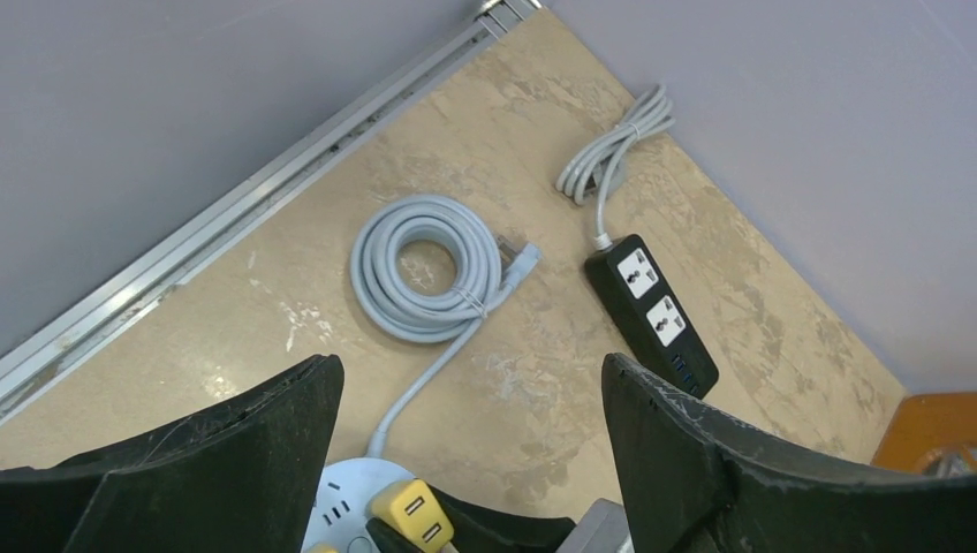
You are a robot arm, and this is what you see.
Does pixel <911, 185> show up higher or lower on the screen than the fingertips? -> In the photo, pixel <911, 185> appears higher than the fingertips.
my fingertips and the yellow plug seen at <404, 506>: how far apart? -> Close to 16.9 cm.
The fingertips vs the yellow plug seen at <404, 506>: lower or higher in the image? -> In the image, the fingertips appear higher than the yellow plug seen at <404, 506>.
